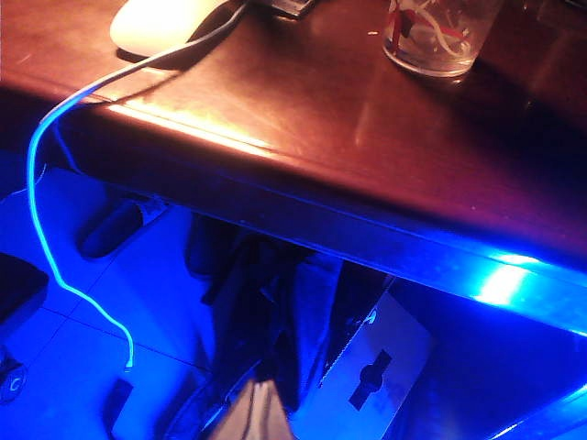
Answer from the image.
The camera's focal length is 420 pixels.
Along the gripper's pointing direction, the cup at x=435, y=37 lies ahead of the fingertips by 25.5cm.
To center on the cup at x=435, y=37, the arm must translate right.
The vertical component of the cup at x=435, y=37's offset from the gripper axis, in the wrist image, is 5.0cm up.
